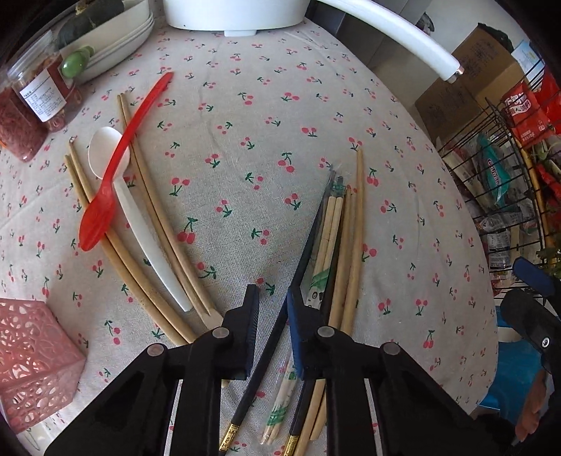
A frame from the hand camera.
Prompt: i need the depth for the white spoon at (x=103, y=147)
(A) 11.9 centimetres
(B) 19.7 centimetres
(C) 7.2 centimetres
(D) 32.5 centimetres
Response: A

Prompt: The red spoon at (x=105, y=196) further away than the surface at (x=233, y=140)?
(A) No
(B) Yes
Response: A

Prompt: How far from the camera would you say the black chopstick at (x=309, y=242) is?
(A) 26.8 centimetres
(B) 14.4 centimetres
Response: B

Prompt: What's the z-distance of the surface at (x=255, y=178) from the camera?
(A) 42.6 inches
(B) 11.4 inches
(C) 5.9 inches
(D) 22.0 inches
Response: C

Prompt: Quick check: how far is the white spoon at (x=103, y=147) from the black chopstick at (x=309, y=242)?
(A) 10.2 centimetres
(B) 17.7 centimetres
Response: B

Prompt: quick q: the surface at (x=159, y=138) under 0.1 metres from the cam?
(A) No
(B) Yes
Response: A

